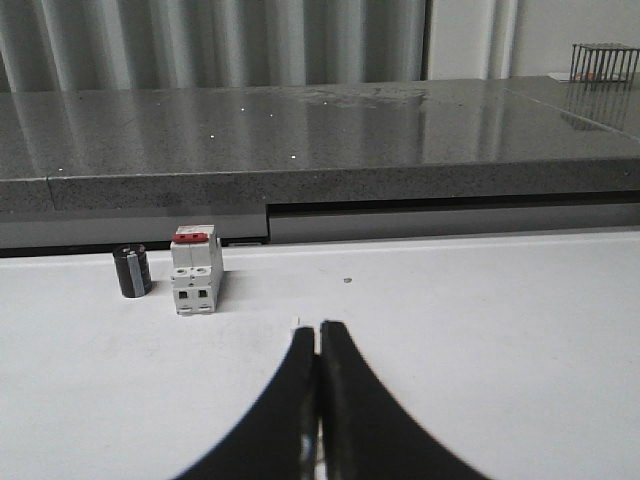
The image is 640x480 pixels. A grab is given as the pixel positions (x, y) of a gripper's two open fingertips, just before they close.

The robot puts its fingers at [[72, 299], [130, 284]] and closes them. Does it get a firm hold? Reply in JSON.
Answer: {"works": false, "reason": "finger_hits_object"}

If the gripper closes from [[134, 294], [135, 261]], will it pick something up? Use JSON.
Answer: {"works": true}

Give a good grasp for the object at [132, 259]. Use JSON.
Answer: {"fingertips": [[106, 283], [160, 271]]}

